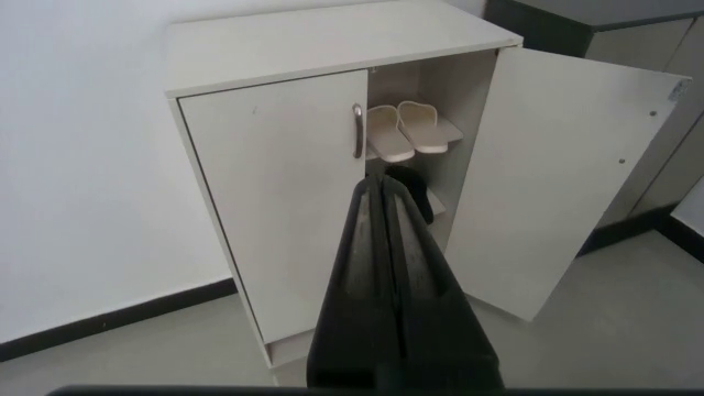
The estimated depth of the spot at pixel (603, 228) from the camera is 1.09 m.
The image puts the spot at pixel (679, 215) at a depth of 1.23 m.
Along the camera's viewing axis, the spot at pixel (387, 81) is 0.79 m out.
